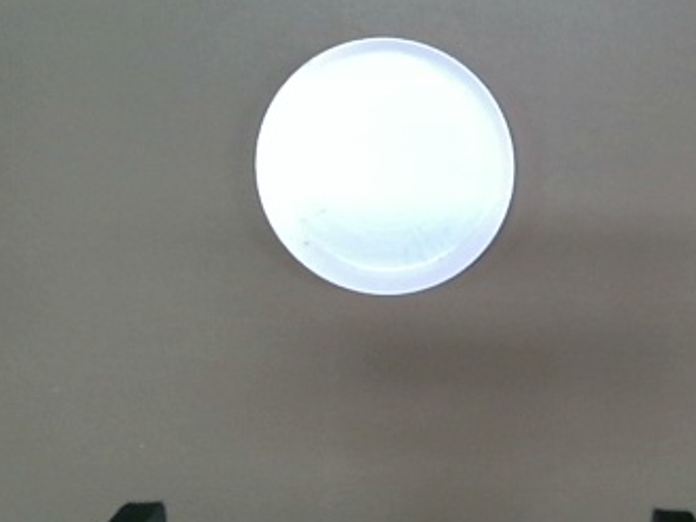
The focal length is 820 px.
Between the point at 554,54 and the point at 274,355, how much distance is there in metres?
0.310

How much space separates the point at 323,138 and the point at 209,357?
0.194 m

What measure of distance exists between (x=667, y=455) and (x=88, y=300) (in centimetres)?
46.6

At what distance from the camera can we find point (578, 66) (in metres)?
0.569

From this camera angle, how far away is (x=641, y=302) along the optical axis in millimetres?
602

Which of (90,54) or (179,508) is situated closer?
(90,54)

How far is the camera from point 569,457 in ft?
2.096

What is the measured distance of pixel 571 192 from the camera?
59.0 centimetres

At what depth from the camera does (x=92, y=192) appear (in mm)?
640

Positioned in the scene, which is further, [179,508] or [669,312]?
[179,508]

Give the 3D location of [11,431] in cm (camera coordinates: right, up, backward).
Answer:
(-26.2, -13.4, -69.7)

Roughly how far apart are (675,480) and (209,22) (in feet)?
1.641

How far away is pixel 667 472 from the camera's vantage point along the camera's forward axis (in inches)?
24.85

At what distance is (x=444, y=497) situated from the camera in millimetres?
661

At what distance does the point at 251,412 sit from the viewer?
0.666 metres

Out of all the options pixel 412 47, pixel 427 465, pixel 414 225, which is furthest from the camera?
pixel 427 465

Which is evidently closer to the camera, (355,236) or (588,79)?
(588,79)

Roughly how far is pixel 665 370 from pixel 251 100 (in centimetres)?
37.3

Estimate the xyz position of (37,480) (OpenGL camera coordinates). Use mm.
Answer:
(-245, -175, -704)

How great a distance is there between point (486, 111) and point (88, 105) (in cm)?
29.0

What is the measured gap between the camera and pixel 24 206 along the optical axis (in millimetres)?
650

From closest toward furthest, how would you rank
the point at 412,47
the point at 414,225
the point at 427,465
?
the point at 412,47 < the point at 414,225 < the point at 427,465

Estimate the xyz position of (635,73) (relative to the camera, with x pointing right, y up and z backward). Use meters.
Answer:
(0.206, 0.135, -0.564)
